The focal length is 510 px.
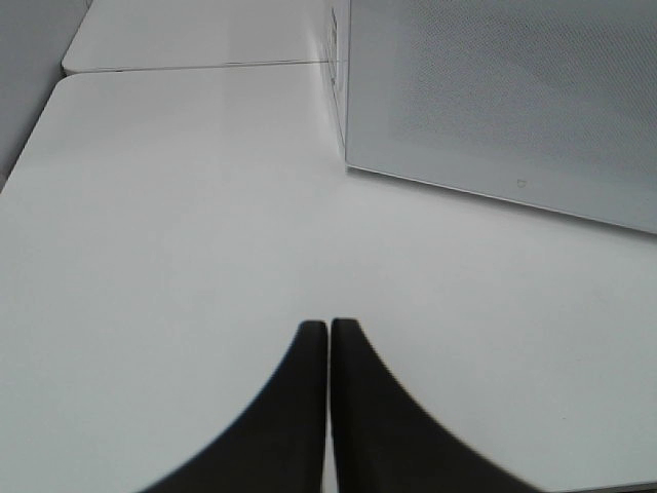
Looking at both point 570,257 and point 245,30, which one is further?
point 245,30

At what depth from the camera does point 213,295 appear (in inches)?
17.26

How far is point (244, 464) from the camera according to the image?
0.06 meters

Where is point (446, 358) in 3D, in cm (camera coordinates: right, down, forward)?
(9.3, 10.5, 39.6)

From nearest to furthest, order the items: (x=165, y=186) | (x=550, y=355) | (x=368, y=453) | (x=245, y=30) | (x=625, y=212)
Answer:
1. (x=368, y=453)
2. (x=550, y=355)
3. (x=625, y=212)
4. (x=165, y=186)
5. (x=245, y=30)

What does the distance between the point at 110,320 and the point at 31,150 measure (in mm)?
272

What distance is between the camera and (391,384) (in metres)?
0.09

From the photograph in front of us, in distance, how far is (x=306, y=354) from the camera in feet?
0.32

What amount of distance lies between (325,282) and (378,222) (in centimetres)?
8.9

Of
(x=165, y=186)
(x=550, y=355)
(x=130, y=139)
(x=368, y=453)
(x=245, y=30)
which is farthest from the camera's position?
(x=245, y=30)

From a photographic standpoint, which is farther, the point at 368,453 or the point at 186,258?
the point at 186,258

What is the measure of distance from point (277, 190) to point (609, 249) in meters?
0.32

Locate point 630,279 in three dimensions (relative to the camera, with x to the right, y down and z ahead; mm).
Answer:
(266, 49, 447)

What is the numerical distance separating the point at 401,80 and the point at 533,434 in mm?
296

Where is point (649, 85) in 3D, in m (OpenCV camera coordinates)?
(0.228, -0.098, 0.362)

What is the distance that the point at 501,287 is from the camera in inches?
17.40

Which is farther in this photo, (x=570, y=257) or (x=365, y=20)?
(x=570, y=257)

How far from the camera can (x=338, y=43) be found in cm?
53.6

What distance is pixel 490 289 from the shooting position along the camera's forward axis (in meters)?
0.44

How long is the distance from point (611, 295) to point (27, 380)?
1.560ft

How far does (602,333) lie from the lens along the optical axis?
411mm

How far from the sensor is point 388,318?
0.42 meters

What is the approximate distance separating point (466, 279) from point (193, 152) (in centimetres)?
32.7
